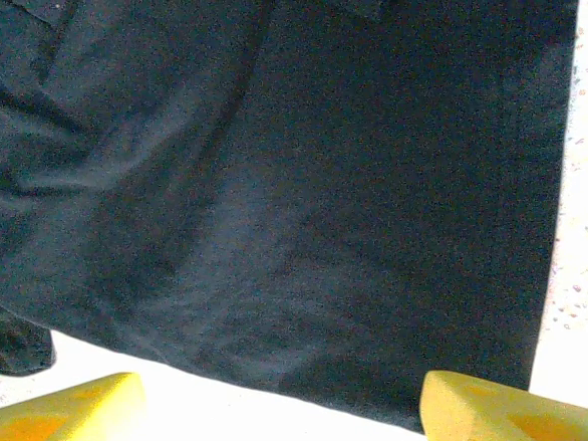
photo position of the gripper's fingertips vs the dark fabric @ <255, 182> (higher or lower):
Lower.
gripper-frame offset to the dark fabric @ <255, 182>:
Left: 0.5 inches; up: 0.3 inches; forward: 5.7 inches.
